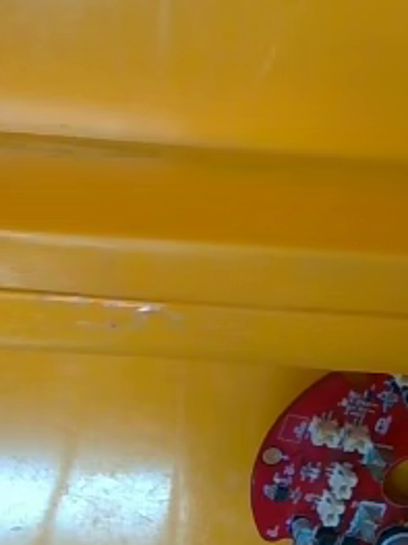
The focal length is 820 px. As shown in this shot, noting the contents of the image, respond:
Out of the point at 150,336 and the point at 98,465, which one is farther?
the point at 98,465

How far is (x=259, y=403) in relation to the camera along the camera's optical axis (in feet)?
0.892

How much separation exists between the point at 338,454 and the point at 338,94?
0.373 ft

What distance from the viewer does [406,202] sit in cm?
21.4

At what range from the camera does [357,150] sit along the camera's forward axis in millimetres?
238

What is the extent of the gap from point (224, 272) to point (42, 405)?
0.380 ft

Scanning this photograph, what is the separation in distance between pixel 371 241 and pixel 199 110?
7.5 centimetres

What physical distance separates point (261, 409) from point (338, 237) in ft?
0.324

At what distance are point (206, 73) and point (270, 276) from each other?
76 millimetres

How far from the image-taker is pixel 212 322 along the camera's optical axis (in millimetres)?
192

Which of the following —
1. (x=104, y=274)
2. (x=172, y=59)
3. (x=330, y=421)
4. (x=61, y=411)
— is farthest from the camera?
(x=61, y=411)

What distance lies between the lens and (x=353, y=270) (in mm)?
184

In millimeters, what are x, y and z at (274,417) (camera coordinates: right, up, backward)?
(24, -48, -274)

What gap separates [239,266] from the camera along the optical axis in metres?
0.186

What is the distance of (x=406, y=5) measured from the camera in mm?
220

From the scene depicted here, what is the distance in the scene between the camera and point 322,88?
0.232 metres

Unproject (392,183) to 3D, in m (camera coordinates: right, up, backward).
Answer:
(0.054, 0.025, -0.227)

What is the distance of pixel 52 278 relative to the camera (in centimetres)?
19.0

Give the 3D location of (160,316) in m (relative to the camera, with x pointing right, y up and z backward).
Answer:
(-0.010, -0.010, -0.192)

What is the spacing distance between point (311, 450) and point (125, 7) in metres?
0.146

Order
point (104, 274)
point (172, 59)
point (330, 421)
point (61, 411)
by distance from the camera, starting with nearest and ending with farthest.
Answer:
point (104, 274), point (172, 59), point (330, 421), point (61, 411)

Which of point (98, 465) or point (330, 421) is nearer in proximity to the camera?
point (330, 421)

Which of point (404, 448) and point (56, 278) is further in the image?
point (404, 448)
